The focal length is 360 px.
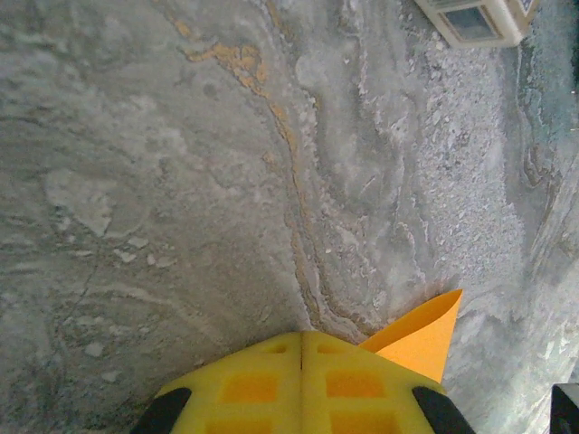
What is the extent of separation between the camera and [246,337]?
0.268 ft

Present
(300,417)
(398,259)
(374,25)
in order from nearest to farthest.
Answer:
(300,417), (374,25), (398,259)

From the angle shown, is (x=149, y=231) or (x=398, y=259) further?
(x=398, y=259)

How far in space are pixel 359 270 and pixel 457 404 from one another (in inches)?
6.16

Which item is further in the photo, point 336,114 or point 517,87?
point 517,87

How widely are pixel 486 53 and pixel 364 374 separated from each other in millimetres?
103

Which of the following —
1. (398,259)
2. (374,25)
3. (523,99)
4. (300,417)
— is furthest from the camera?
(523,99)

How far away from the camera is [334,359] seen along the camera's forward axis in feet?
0.240

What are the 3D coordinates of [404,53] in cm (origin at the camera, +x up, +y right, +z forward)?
(4.0, 2.7, 8.7)

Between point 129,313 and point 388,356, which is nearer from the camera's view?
point 129,313

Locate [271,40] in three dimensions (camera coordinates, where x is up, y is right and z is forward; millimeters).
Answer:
(32, -4, 64)

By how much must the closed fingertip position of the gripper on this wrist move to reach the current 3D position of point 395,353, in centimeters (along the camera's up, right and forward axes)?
(-1.2, 3.4, 2.8)

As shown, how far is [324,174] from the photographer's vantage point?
0.082m

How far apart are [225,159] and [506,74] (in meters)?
0.111

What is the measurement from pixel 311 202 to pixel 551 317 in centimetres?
31.9

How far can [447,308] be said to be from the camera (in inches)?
5.44

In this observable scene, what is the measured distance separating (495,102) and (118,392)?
13.9 cm

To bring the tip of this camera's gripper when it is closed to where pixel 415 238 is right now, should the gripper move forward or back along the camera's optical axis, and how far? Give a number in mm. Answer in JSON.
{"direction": "forward", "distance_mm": 23}

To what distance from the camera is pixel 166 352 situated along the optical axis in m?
0.069

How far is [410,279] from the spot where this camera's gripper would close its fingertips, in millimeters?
50

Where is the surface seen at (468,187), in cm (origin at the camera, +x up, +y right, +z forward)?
(1.1, 6.4, 13.0)

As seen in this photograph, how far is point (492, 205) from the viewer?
0.149 meters

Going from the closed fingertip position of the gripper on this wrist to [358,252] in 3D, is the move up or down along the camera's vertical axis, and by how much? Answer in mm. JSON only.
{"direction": "up", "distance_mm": 25}

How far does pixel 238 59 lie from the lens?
0.061 metres

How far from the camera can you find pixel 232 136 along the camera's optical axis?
64 mm

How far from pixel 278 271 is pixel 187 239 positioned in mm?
25

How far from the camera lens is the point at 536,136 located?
0.515ft
